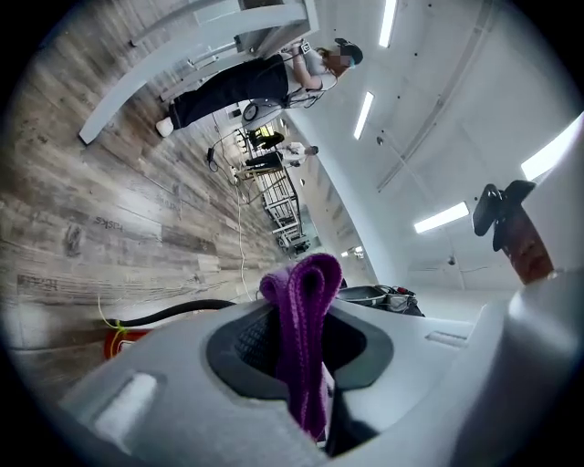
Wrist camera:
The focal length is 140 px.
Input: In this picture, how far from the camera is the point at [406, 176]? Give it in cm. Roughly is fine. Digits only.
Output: 250
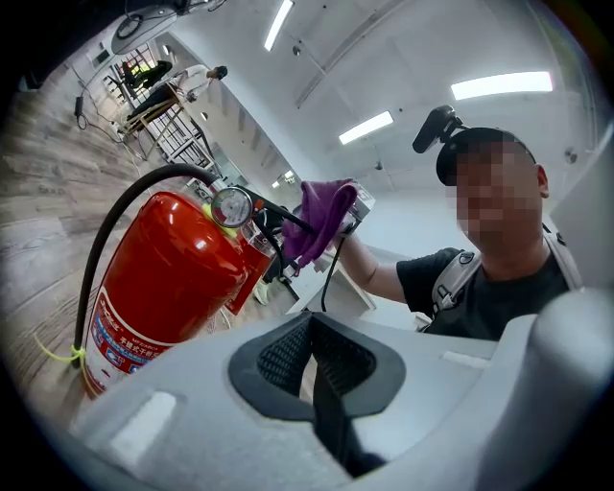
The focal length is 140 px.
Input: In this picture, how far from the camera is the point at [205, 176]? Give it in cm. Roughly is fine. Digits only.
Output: 12
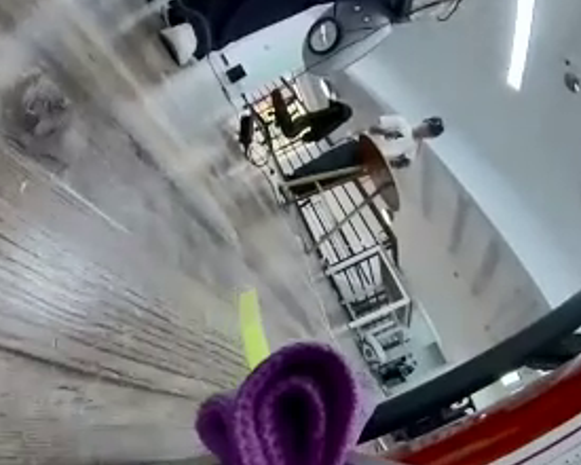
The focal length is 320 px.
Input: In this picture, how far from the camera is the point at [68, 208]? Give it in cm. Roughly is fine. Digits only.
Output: 16
